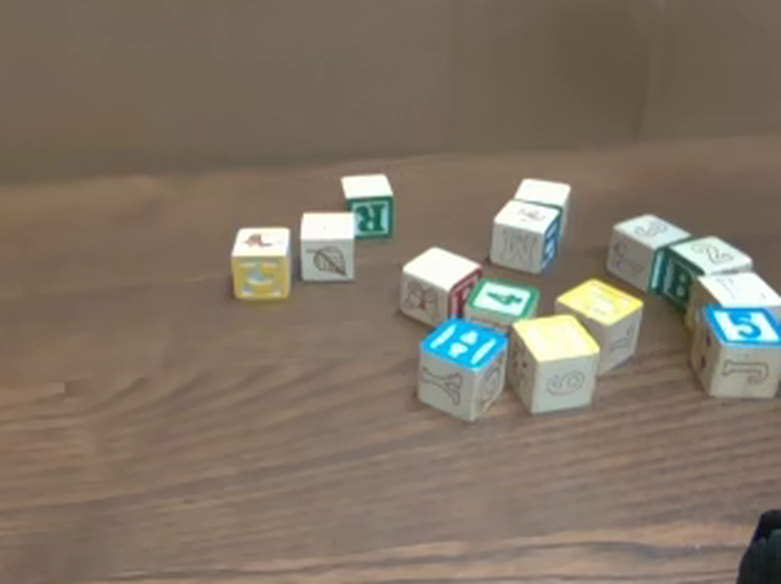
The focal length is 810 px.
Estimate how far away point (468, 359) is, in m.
0.352
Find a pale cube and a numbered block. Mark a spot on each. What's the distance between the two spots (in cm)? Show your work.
Pale cube: at (555, 356), depth ≈ 35.2 cm
Numbered block: at (598, 304), depth ≈ 38.6 cm
Gap in the image plane ≈ 3.8 cm
Depth gap = 38.6 - 35.2 = 3.4 cm
Straight-line distance = √(gap in the image plane² + depth gap²) = √(3.8² + 3.4²) = 5.1 cm
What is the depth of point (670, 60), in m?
0.612
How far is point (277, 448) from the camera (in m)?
0.353
